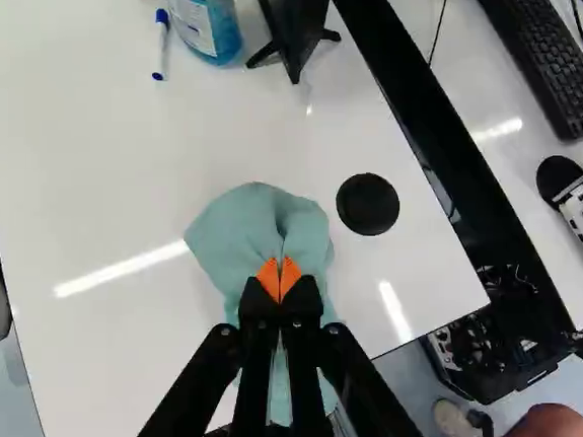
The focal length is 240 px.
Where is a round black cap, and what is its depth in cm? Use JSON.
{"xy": [369, 203], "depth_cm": 33.7}
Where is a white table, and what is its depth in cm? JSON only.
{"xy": [87, 176], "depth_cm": 34.2}
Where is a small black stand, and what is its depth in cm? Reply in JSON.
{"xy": [294, 15], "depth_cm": 24.4}
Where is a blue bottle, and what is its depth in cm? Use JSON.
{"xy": [203, 19], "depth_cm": 29.9}
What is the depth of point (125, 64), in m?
0.372
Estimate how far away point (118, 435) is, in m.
0.291
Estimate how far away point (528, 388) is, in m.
1.040
